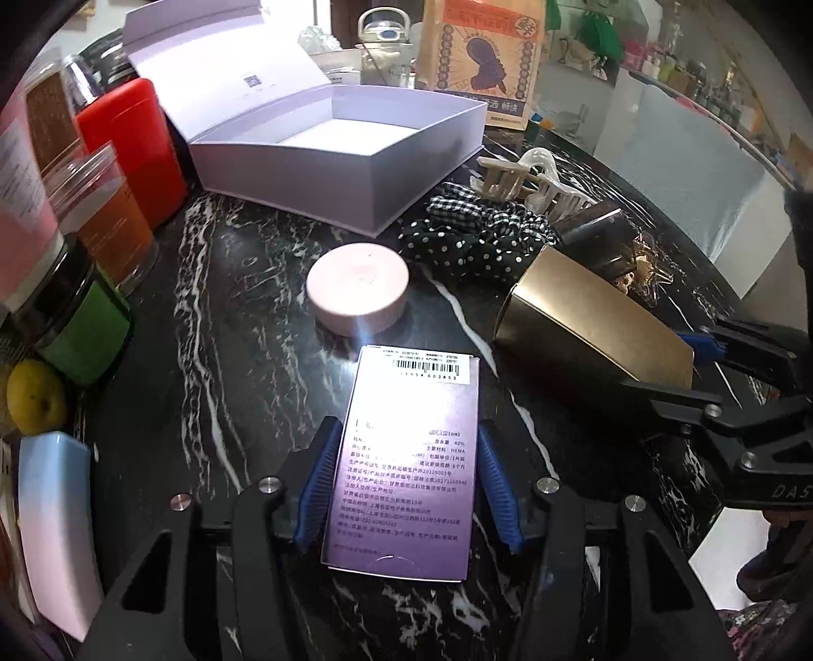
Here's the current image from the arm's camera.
From the purple carton at (399, 519) to the lilac gift box at (345, 157) it is 181 mm.
A grasp on the pink round compact at (356, 285) requires a jaw opening of about 47 mm.
Relative to the camera, the pink round compact at (356, 285) sits at a depth of 143 mm.
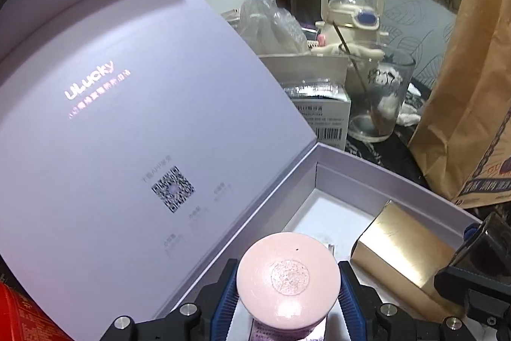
Relative to the camera, the pink round compact at (287, 275) sits at a depth of 103 mm.
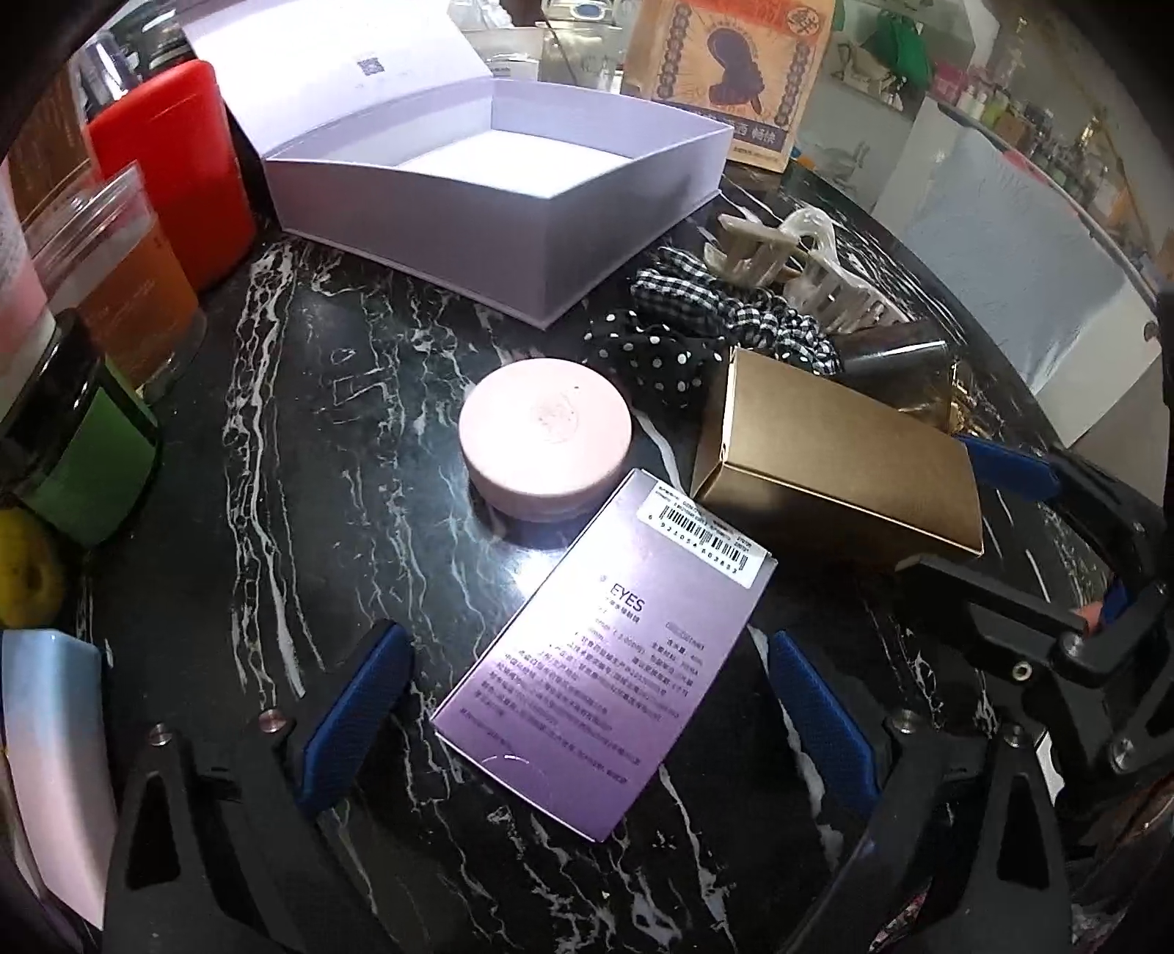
Relative to the camera, the purple carton at (593, 680) sits at a depth of 100 mm.
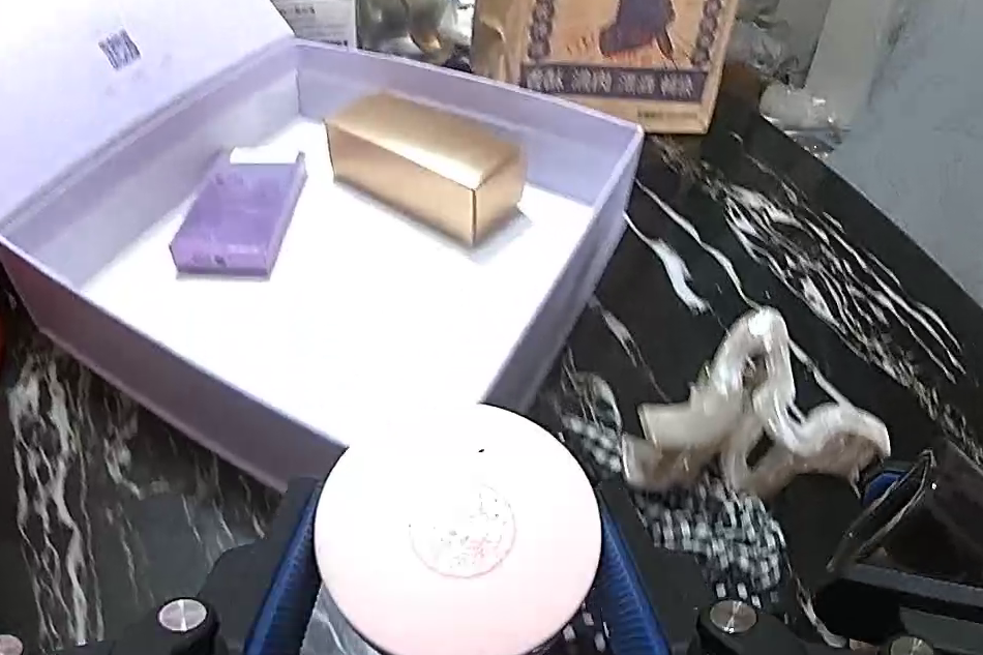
Relative to the camera, the gold carton at (439, 168) sits at a depth of 290 mm.
